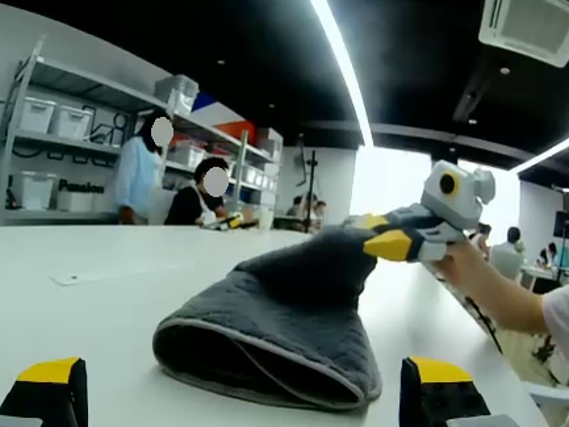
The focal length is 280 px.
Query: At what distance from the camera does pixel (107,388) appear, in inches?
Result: 5.1 inches.
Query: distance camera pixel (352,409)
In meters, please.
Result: 0.164 meters.
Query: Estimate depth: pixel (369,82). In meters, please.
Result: 3.682 meters.
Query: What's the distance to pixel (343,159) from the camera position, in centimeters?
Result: 631.0 centimeters.
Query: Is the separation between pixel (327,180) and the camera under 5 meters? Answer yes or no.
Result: No.
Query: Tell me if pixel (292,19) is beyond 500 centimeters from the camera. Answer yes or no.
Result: No.
